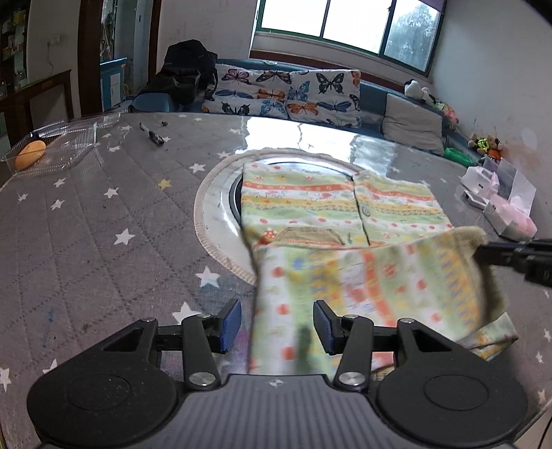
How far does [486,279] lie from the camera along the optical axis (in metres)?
0.17

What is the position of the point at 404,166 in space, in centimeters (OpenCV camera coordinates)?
(28.4, -17.1, 51.0)

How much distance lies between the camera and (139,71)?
114.56 inches

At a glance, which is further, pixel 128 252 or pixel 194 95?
pixel 194 95

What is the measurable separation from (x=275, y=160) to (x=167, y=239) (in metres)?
0.24

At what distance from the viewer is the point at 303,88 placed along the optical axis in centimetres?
166.5

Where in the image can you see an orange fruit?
(29, 154)

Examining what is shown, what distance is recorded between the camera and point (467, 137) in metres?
1.78

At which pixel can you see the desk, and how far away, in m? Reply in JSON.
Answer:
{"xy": [86, 221], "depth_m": 0.246}

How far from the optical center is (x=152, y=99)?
115.2cm

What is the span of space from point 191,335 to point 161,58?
92.69 inches

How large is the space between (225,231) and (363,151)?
40.1 centimetres

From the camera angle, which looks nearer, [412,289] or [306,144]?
[412,289]

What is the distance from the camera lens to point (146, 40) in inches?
105.10

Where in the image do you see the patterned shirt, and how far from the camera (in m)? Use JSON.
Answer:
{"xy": [331, 204], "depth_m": 0.338}

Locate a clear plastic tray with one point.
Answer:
(59, 145)

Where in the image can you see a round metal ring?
[214, 207]

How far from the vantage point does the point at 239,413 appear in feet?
0.16

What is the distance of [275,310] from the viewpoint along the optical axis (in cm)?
19.7

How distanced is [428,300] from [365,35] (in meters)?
3.12

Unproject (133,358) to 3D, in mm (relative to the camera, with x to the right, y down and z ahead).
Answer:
(-41, 33, 60)

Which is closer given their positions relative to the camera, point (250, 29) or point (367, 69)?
point (250, 29)
